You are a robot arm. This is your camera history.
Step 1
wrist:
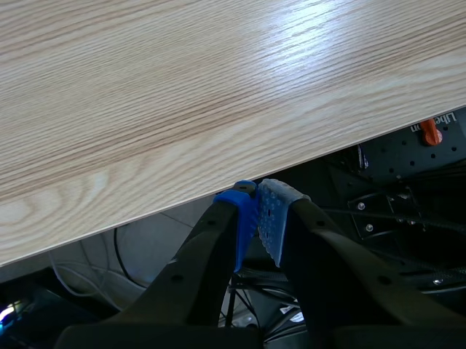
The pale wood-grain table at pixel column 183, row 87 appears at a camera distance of 175 millimetres.
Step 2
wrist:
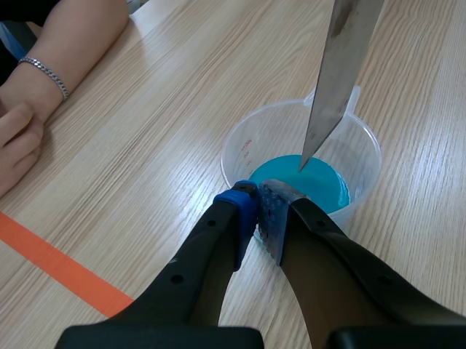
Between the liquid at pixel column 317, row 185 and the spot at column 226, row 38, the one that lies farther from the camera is the spot at column 226, row 38.
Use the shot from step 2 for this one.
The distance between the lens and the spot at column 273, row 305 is 205 millimetres.
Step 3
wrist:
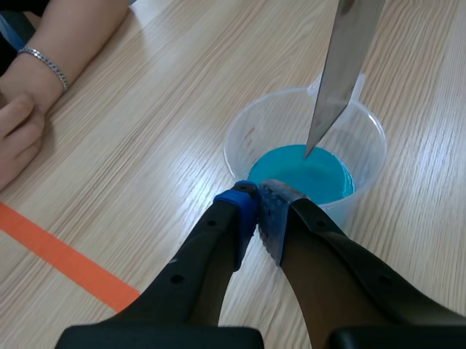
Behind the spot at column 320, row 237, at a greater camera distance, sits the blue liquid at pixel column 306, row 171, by 150 millimetres.
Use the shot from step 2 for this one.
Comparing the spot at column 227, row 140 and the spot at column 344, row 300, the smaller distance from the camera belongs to the spot at column 344, row 300.
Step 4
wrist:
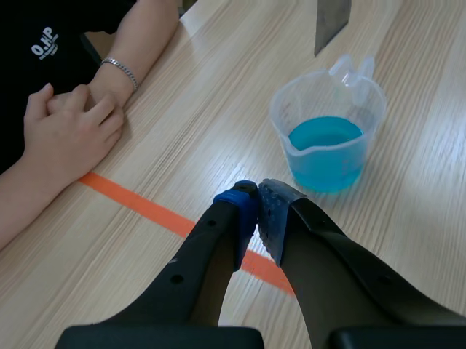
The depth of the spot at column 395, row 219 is 258 millimetres.
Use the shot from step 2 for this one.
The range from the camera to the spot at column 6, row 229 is 278 millimetres.
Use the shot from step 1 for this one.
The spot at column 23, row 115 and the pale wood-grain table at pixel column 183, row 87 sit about 102 millimetres from each other.
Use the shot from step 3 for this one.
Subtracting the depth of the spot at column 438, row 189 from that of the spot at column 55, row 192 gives 59 millimetres.
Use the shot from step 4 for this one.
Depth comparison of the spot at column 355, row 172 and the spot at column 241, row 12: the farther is the spot at column 241, row 12.
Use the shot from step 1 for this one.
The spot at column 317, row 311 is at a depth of 85 millimetres.
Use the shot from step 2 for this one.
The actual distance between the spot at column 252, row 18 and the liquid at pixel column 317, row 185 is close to 320 millimetres.
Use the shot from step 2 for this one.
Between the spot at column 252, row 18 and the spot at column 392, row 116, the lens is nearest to the spot at column 392, row 116.
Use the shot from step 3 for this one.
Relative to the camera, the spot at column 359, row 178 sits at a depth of 189 millimetres.
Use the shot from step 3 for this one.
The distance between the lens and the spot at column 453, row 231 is 211 millimetres.
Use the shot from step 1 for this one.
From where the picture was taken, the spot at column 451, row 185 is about 330 millimetres away.
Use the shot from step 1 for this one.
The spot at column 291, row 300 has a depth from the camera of 346 millimetres.
